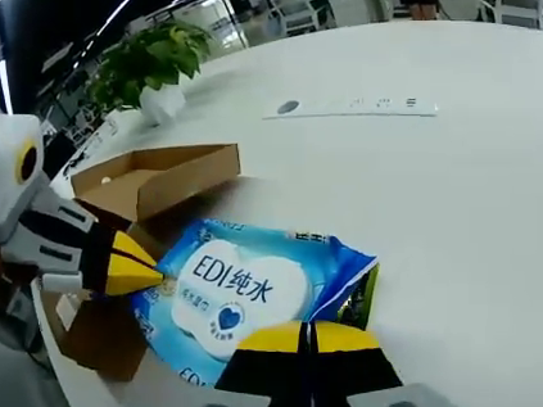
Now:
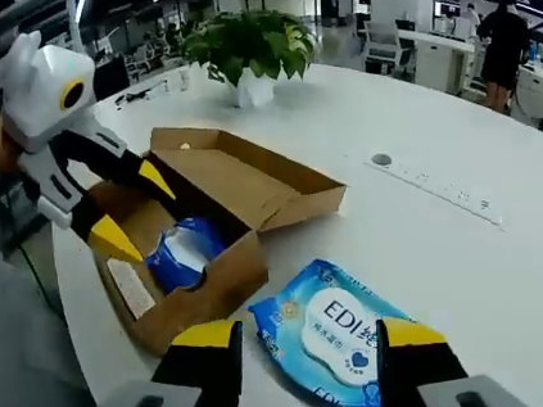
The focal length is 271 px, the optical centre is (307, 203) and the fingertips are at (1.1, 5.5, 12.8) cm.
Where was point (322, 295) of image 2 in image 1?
[196, 256]
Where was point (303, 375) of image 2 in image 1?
[173, 355]
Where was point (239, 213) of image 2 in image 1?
[127, 215]
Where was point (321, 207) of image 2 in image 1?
[213, 175]
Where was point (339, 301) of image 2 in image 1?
[210, 253]
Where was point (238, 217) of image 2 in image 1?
[127, 219]
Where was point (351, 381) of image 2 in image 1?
[216, 353]
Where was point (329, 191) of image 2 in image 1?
[207, 155]
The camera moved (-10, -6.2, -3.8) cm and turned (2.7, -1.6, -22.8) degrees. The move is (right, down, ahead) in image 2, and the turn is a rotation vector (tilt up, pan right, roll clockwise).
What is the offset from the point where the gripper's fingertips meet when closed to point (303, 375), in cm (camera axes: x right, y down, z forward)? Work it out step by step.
Same point in image 1: (173, 355)
Lens distortion: too large to triangulate
Estimated depth: about 19.9 cm
Right of the camera: about -0.4 cm
Down from the camera: about 14.8 cm
Offset = (right, down, depth) - fingertips = (-0.4, 14.8, 19.9) - (1.1, 5.5, 12.8) = (-1.5, 9.3, 7.1) cm
If I closed now, would that point be between the fingertips? no
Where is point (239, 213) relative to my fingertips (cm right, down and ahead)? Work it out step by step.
Same point in image 1: (127, 215)
Lens distortion: too large to triangulate
Estimated depth: about 28.3 cm
Right of the camera: about -7.3 cm
Down from the camera: about 1.1 cm
Offset = (right, down, depth) - fingertips = (-7.3, 1.1, 28.3) - (1.1, 5.5, 12.8) = (-8.4, -4.4, 15.5) cm
If I closed now, would that point be between the fingertips? no
